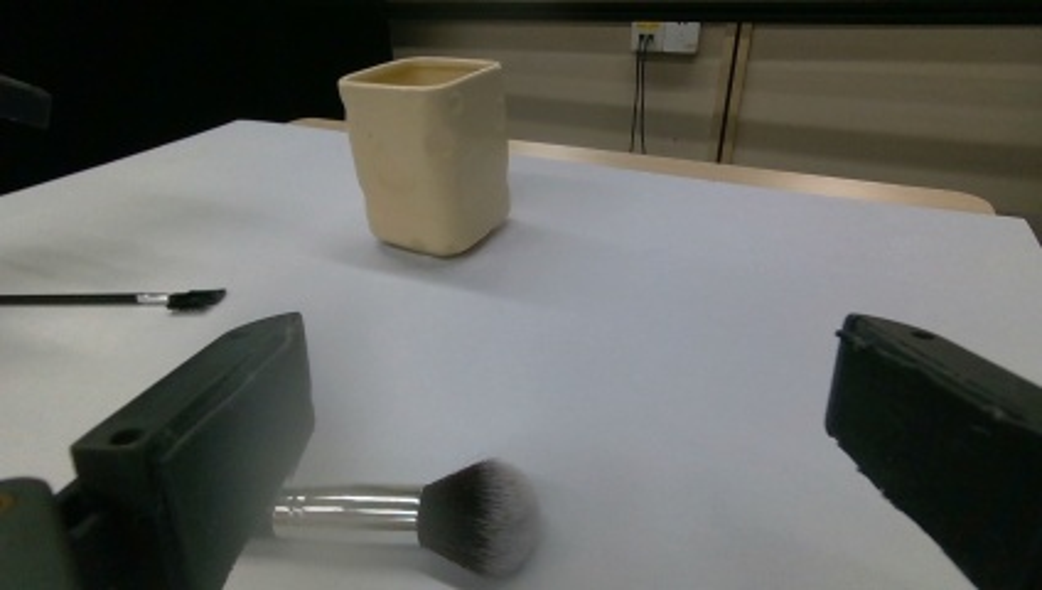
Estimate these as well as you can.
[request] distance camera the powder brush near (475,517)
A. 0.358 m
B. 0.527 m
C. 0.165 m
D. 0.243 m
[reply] C. 0.165 m
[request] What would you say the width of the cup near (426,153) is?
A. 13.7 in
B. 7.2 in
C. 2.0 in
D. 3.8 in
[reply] D. 3.8 in
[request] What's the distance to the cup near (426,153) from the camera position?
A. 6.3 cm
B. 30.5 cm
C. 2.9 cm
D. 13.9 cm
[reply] B. 30.5 cm
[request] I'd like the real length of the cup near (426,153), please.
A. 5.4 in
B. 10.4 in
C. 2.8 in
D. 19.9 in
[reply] A. 5.4 in
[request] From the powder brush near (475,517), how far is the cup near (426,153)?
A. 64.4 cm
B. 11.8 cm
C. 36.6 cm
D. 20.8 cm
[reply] D. 20.8 cm
